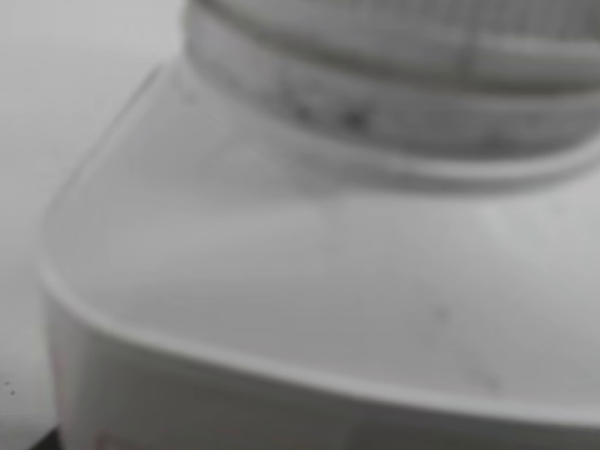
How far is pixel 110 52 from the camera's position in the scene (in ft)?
1.02

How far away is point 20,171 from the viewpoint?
8.44 inches

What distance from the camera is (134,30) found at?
1.106 ft

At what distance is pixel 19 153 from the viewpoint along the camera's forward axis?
22.4cm

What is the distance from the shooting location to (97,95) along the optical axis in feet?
0.88

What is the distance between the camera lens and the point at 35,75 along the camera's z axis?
0.28m

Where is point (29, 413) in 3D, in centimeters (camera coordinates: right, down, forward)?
(-6.0, 4.2, 13.5)

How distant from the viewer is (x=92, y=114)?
0.837 feet

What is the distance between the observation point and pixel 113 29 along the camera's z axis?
1.102 feet

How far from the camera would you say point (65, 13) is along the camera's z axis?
0.35m
